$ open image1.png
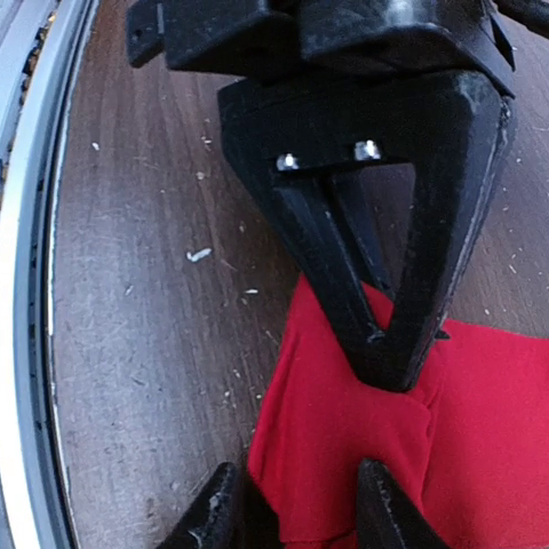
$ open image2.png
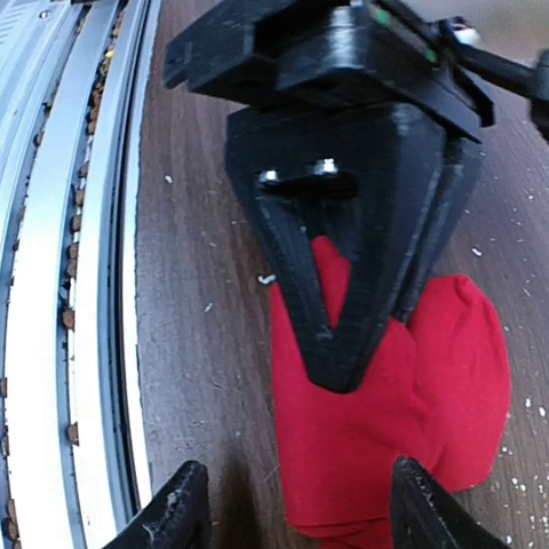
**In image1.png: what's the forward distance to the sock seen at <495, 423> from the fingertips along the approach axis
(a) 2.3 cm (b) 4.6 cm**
(a) 2.3 cm

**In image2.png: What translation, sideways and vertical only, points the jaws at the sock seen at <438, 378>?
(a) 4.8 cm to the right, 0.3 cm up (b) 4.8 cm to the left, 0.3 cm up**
(a) 4.8 cm to the right, 0.3 cm up

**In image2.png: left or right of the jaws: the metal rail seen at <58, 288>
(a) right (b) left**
(b) left

